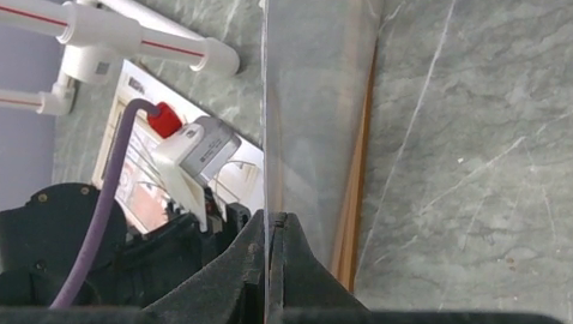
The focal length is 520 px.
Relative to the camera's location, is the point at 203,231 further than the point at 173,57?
No

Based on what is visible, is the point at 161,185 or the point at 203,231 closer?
the point at 203,231

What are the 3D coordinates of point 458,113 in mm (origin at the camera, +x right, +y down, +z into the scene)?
(124, -35, 373)

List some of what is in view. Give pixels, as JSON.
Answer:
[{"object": "clear pane", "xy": [319, 49]}]

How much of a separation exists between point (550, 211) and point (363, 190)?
0.476 feet

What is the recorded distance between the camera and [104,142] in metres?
0.736

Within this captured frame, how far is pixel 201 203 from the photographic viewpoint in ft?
1.163

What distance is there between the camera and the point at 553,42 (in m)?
0.330

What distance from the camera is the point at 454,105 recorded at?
14.77 inches

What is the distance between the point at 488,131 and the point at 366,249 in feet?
0.444

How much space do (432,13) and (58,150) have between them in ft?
2.216

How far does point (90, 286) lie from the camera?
280 millimetres

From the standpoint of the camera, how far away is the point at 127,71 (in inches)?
27.58

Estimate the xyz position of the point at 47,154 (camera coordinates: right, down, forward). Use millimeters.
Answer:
(-405, -14, 886)

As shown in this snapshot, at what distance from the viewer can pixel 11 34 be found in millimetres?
852

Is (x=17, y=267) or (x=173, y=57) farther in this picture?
(x=173, y=57)

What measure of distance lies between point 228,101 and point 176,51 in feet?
0.299

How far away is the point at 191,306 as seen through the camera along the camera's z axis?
0.080m
